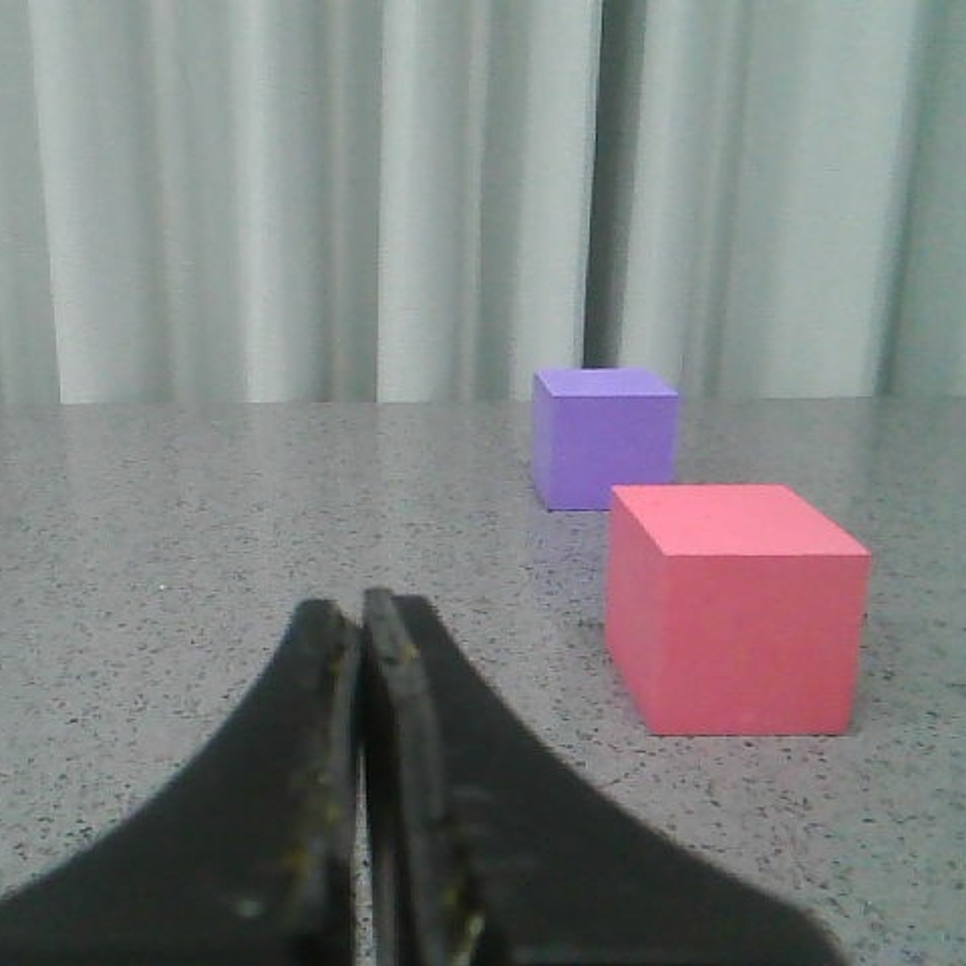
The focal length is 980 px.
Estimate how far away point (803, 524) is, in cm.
31.1
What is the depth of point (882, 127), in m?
0.666
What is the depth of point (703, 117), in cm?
68.2
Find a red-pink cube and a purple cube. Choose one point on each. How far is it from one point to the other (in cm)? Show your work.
Red-pink cube: pixel (733, 604), depth ≈ 29.4 cm
Purple cube: pixel (602, 435), depth ≈ 48.4 cm
Gap in the image plane ≈ 5.1 cm
Depth gap = 48.4 - 29.4 = 19.0 cm
Straight-line distance = √(gap in the image plane² + depth gap²) = √(5.1² + 19.0²) = 19.7 cm
